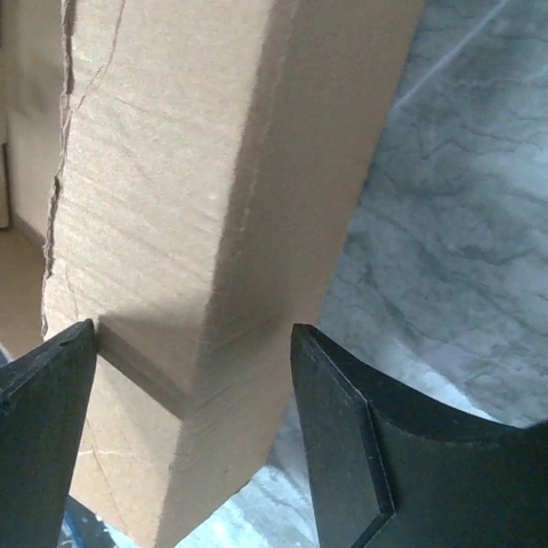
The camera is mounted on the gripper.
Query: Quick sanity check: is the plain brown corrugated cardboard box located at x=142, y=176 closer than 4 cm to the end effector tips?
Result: no
